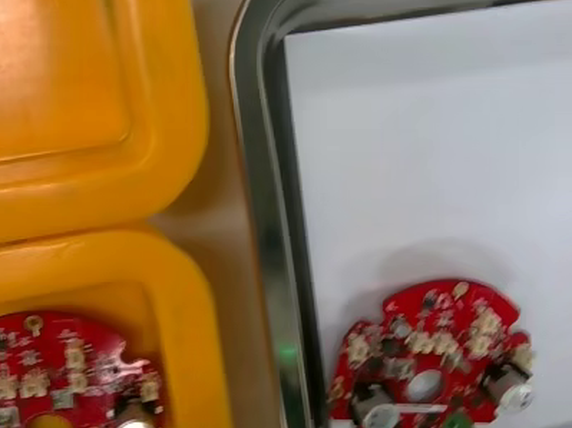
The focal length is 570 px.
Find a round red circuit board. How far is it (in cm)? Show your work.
Pixel: (458, 334)
Edge pixels: (329, 405), (511, 328)
Size in pixels = √((511 - 329)² + (405 - 328)²) = 198 px
Real size ≈ 8.8 cm
Depth = focal length · real size / size in pixels = 570 · 8.8 / 198 = 25.3 cm
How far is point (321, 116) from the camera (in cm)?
22.3
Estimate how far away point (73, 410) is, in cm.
22.2
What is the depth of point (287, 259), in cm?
20.6
